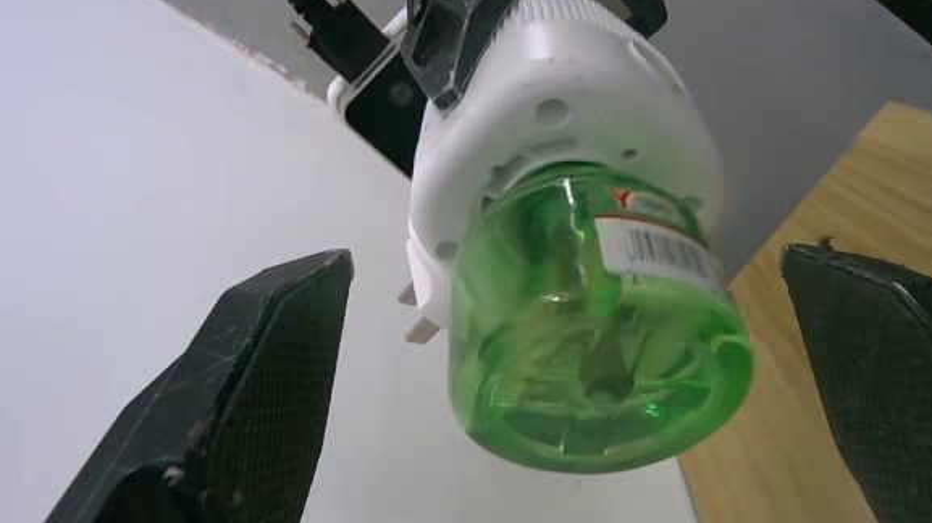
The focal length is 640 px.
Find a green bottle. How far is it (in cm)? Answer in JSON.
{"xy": [601, 357], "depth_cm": 9.4}
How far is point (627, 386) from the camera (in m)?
0.099
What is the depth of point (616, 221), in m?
0.094
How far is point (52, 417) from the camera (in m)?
0.229
